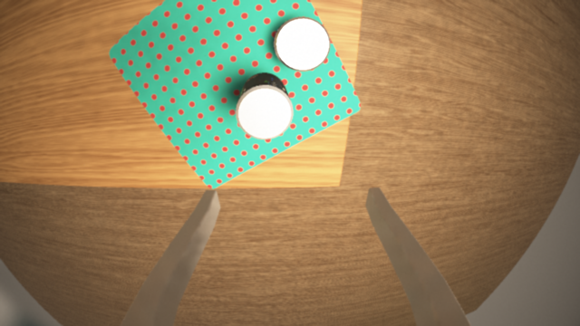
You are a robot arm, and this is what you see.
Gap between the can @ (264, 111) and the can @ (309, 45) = 2.3 centimeters
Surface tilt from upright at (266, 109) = 90 degrees
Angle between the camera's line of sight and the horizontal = 60 degrees
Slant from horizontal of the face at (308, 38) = 0 degrees
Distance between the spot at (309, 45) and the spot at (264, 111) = 12.9 centimeters
